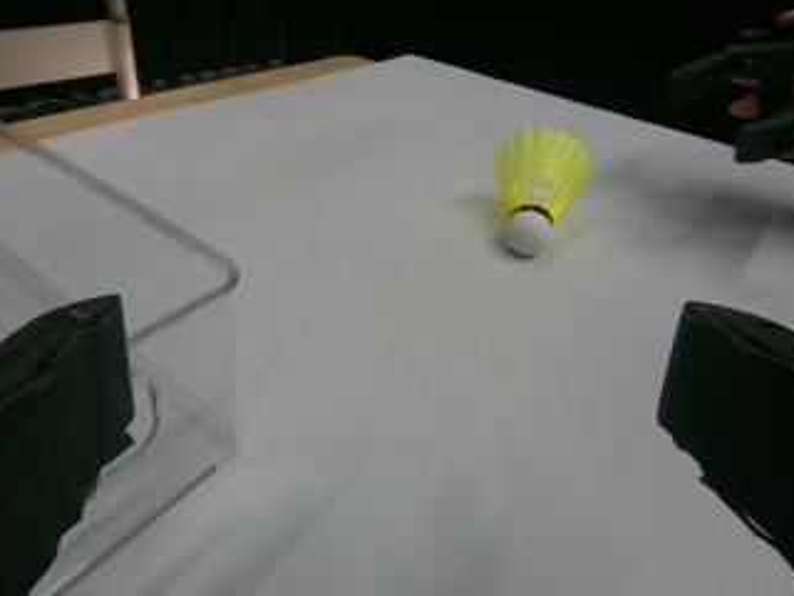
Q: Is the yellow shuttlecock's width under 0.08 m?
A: Yes.
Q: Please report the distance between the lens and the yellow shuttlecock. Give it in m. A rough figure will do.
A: 0.34 m or so.
